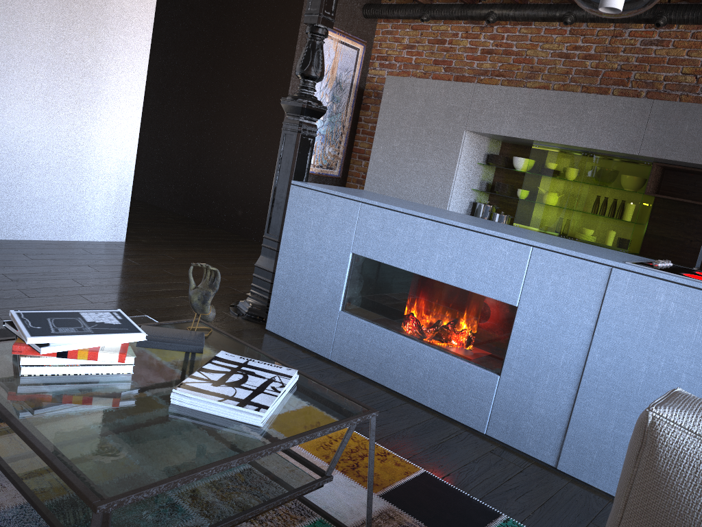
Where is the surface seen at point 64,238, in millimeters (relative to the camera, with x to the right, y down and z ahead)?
(-2143, -216, 4542)

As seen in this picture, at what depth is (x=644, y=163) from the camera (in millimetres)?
4559

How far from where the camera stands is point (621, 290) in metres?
2.18

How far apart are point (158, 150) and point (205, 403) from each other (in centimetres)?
640

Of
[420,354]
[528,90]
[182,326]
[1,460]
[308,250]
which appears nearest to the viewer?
[1,460]

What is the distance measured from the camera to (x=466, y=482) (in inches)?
83.9

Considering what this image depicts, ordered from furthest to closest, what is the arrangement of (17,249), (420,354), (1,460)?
(17,249)
(420,354)
(1,460)

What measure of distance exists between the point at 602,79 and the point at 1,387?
5090mm

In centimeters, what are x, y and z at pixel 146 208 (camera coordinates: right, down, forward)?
(-233, -67, 692)

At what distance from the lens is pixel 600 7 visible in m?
2.34

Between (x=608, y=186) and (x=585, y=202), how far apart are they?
0.21 meters

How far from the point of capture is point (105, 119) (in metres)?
4.54

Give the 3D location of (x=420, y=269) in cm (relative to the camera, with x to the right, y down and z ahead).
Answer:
(31, 1, 271)

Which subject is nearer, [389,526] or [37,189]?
[389,526]

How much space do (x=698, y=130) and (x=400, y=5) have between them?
3186 mm

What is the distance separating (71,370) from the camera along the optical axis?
1420 millimetres

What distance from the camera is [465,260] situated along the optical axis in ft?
8.44

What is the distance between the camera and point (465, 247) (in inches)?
101

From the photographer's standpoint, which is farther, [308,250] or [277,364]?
[308,250]

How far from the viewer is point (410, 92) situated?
5.46 m

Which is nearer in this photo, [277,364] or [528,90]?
[277,364]

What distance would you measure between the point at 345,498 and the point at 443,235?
1.22m

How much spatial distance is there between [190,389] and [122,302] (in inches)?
85.5
